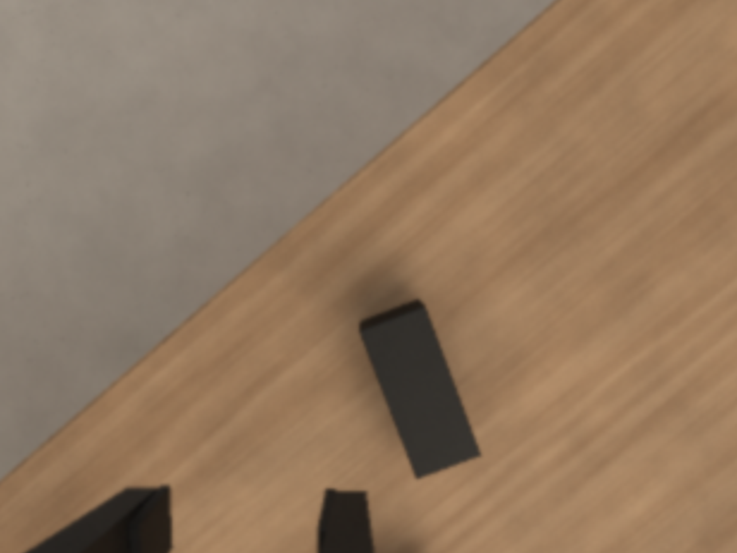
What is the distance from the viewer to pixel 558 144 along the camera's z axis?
304 millimetres

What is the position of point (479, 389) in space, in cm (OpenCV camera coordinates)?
(5.0, 5.0, 30.9)

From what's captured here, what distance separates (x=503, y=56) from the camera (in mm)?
303

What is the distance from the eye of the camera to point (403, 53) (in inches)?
41.52

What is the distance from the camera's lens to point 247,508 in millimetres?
311

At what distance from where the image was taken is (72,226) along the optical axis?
106.6 centimetres

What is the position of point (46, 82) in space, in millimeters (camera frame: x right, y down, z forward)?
(-475, -284, 1057)

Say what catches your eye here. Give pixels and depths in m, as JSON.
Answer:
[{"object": "block", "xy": [419, 389], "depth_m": 0.271}]

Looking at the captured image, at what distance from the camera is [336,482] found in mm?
311

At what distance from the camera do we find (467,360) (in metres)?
0.308

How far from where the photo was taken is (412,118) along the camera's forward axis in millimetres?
1059
